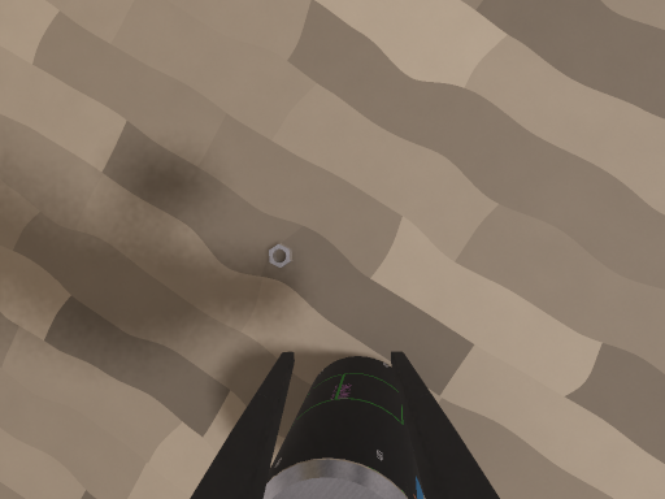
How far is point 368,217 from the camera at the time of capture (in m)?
0.260

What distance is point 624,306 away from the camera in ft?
0.795

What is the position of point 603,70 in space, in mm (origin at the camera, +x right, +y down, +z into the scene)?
(148, -98, 235)

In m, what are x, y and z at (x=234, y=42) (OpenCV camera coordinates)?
(-0.060, -0.127, 0.264)

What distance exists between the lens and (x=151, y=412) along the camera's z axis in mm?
291

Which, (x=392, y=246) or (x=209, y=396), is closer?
(x=392, y=246)

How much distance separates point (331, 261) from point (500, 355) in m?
0.114

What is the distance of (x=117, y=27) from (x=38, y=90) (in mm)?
69

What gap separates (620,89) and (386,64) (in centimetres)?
12.8

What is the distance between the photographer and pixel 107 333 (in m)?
0.291

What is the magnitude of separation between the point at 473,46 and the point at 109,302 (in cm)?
27.8

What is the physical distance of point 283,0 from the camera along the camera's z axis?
257 millimetres

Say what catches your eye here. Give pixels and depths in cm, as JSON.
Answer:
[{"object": "can", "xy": [348, 439], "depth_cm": 16.4}, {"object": "nut", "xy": [276, 260], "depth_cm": 26.5}]

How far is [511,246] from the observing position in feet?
0.817

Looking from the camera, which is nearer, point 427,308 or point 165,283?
point 427,308

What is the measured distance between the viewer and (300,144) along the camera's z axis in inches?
10.33

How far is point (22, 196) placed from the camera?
29.3 cm

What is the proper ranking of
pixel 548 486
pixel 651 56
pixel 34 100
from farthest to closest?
pixel 34 100 → pixel 548 486 → pixel 651 56
